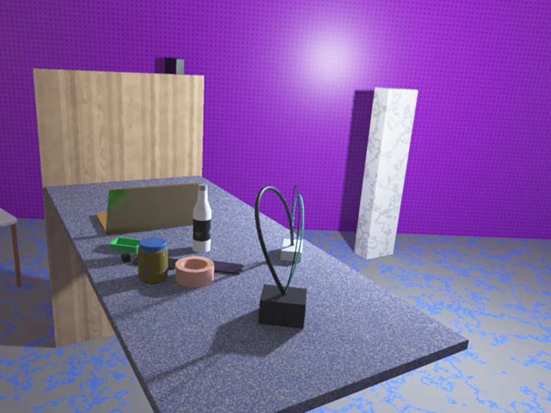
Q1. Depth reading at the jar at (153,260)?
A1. About 4.5ft

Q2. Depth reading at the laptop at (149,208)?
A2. About 5.6ft

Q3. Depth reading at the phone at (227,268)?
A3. About 4.9ft

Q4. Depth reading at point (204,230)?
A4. About 5.3ft

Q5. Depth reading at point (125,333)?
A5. About 3.8ft

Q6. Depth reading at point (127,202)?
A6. About 5.4ft

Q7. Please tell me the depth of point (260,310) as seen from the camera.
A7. About 4.0ft

